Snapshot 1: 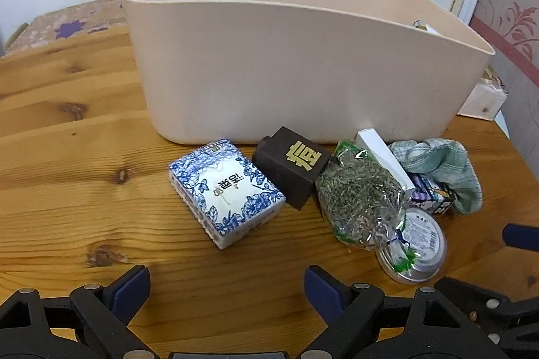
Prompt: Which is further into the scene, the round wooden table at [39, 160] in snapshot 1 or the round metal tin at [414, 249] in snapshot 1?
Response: Checking the round wooden table at [39, 160] in snapshot 1 against the round metal tin at [414, 249] in snapshot 1, the farther from the camera turns out to be the round wooden table.

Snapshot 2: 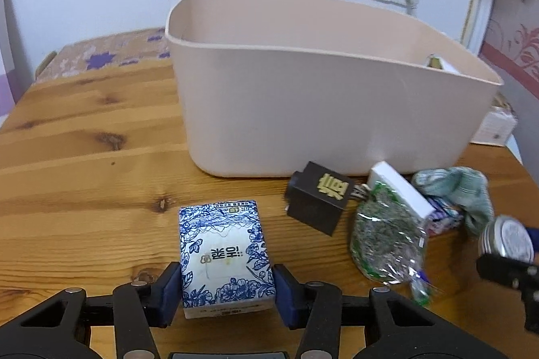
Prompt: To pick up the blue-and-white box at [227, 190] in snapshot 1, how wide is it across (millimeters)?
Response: The span of the blue-and-white box at [227, 190] in snapshot 1 from edge to edge is 48 millimeters.

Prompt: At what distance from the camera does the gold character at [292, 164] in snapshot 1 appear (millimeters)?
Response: The gold character at [292, 164] in snapshot 1 appears at a camera distance of 178 millimeters.

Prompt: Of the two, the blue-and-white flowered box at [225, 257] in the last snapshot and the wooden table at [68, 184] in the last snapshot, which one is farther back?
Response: Ranking the blue-and-white flowered box at [225, 257] in the last snapshot and the wooden table at [68, 184] in the last snapshot by depth, the farther comes out as the wooden table.

